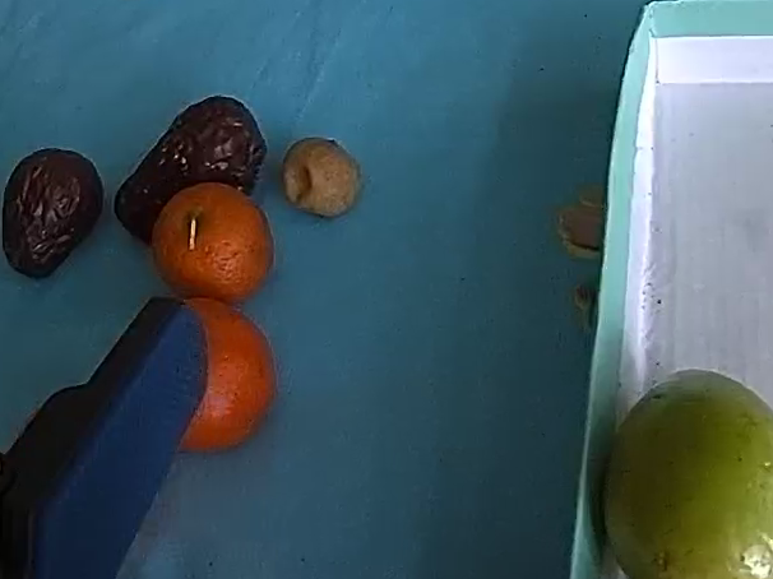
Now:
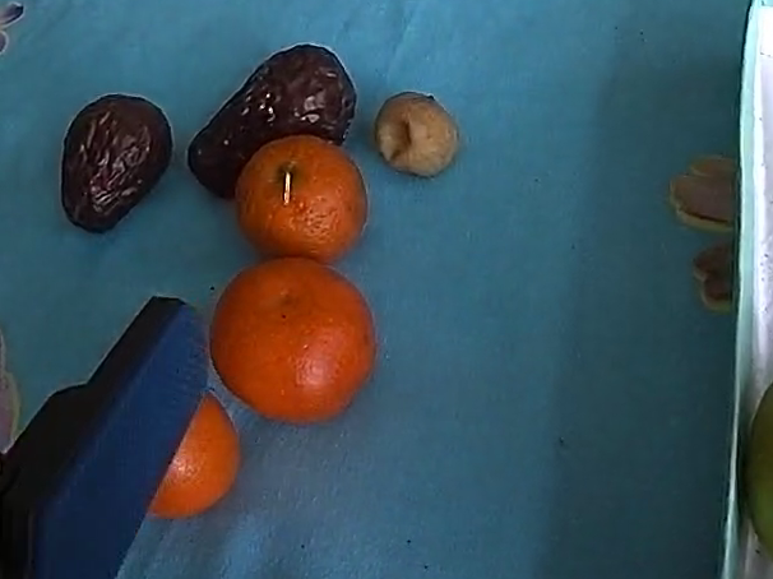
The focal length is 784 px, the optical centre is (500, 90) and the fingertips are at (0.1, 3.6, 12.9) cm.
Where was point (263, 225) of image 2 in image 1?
[175, 268]
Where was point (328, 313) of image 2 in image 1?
[227, 349]
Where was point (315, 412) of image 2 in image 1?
[220, 441]
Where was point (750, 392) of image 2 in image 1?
[613, 415]
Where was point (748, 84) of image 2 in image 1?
[626, 116]
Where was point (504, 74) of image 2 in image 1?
[406, 114]
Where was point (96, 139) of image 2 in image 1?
[30, 191]
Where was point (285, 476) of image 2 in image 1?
[195, 500]
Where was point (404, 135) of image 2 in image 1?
[306, 179]
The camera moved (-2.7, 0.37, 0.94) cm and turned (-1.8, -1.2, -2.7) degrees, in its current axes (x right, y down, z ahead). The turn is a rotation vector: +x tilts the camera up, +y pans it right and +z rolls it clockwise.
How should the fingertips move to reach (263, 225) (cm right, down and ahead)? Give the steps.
In image 1: (175, 268)
Lens distortion: too large to triangulate
Estimated depth: about 19.3 cm
Right of the camera: about -6.1 cm
Down from the camera: about 3.5 cm
Offset = (right, down, depth) - fingertips = (-6.1, 3.5, 19.3) - (0.1, 3.6, 12.9) = (-6.2, -0.1, 6.4) cm
Between the fingers? no
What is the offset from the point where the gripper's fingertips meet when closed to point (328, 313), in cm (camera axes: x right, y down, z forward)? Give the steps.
In image 1: (227, 349)
Lens distortion: too large to triangulate
Estimated depth: about 16.5 cm
Right of the camera: about -3.8 cm
Down from the camera: about 4.9 cm
Offset = (right, down, depth) - fingertips = (-3.8, 4.9, 16.5) - (0.1, 3.6, 12.9) = (-3.9, 1.3, 3.6) cm
Between the fingers? no
